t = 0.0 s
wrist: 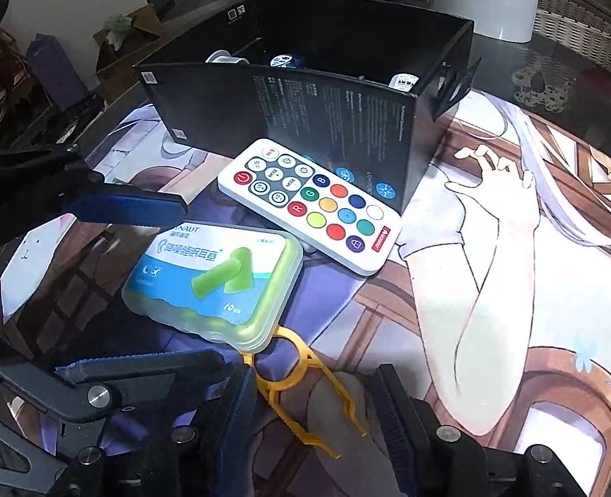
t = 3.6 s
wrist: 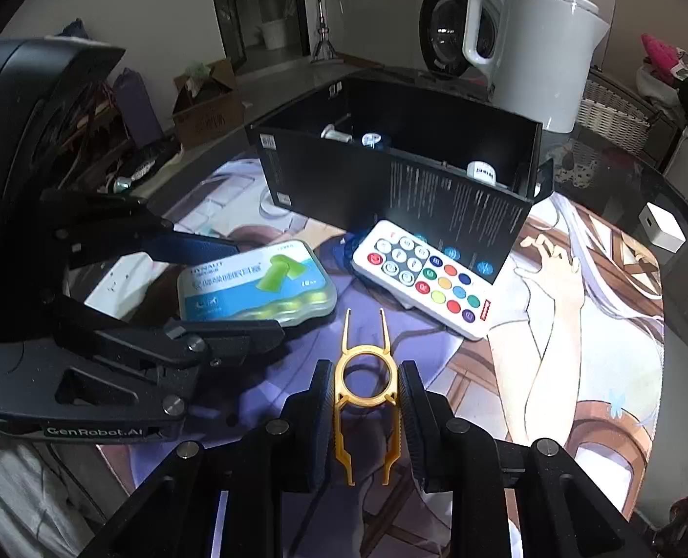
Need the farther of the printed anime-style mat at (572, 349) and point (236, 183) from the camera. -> Point (236, 183)
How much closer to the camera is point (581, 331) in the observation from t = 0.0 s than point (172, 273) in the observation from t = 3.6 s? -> 0.092 m
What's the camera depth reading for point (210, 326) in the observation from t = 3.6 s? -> 0.105 m
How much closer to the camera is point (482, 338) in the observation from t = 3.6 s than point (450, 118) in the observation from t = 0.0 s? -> 0.031 m
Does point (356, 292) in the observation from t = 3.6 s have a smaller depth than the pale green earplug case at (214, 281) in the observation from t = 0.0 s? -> No
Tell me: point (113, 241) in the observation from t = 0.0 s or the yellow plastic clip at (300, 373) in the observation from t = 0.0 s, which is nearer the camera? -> The yellow plastic clip at (300, 373) in the observation from t = 0.0 s
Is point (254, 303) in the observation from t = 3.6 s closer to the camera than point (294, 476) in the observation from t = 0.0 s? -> No
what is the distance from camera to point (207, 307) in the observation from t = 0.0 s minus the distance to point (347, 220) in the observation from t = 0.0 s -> -0.023 m
